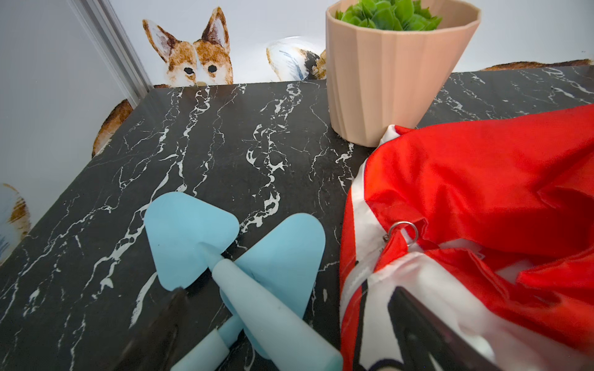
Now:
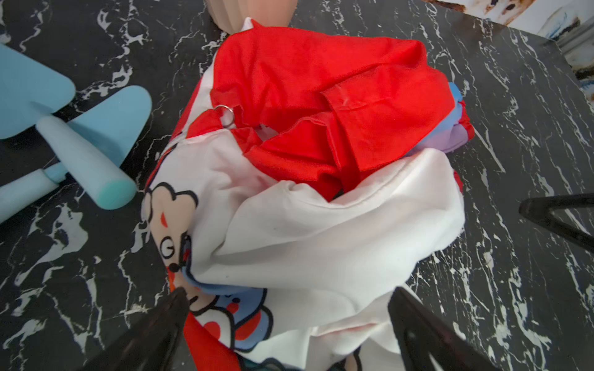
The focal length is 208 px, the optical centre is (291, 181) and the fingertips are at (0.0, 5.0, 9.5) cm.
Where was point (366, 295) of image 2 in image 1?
out of view
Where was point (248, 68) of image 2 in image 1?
[412, 173]
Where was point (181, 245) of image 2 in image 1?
out of view
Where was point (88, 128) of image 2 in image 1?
[254, 267]
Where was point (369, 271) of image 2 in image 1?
out of view
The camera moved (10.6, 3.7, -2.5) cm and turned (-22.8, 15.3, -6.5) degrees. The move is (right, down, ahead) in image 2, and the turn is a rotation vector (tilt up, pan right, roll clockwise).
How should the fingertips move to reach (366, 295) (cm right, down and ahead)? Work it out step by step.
In image 1: out of view, so can't triangulate
Depth by eye: about 14.4 cm
Right of the camera: about 5.2 cm
Down from the camera: about 7.4 cm
From the fingertips = (right, down, depth) - fingertips = (5.2, 7.4, 14.4) - (0.0, 5.0, 9.5) = (5.2, 2.4, 4.9) cm
Between the fingers? no
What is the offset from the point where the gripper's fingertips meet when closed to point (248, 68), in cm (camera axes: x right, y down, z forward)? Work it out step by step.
In image 1: (412, 173)
Lens distortion: small
Without the rotation = (412, 173) rotated by (22.8, -15.3, 6.5) degrees = (357, 101)
Shift in x = 357 - 248 = 109 px
Pixels from centre = 357 - 291 = 66 px
Depth = (focal length * move right - pixels from centre * move ahead) / shift = (208 * 10.6 - 66 * (-2.5)) / 109 = (2204.8 - (-165)) / 109 = 2369.8 / 109 = 21.7 cm
Right of the camera: about -4.5 cm
Down from the camera: about -11.1 cm
From the fingertips = (right, down, depth) - fingertips = (-4.5, -11.1, 21.7) - (0.0, 5.0, 9.5) = (-4.5, -16.1, 12.2) cm
Between the fingers? no
